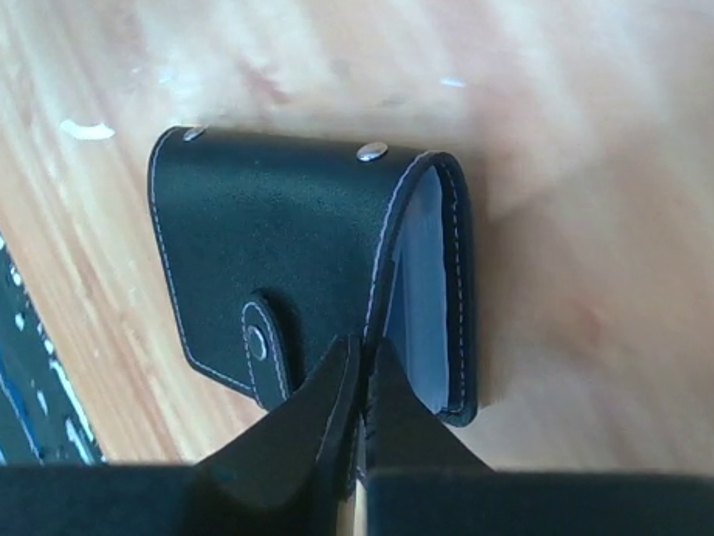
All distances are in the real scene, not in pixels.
The distance from the point at (428, 171) to the point at (276, 164) is 0.039 m.
Relative to the camera, the point at (710, 17) sits at a depth of 0.114 m.
The point at (504, 192) appears at a camera distance of 0.150 m.
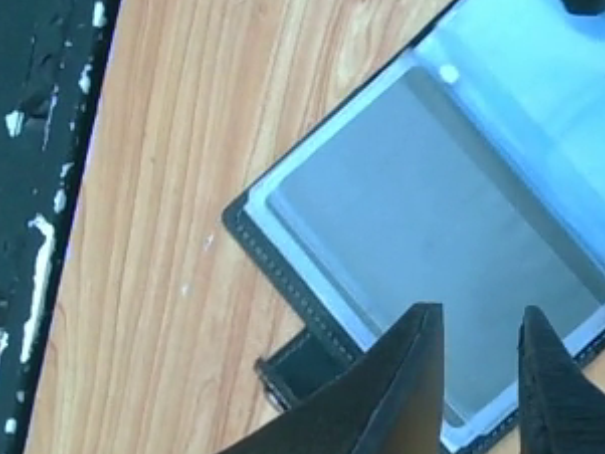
The distance from the point at (45, 406) to the point at (350, 292) is 0.105 m.
Relative to the camera, the point at (352, 225) sits at a depth of 0.248 m.
The point at (167, 61) appears at a camera distance of 0.277 m.
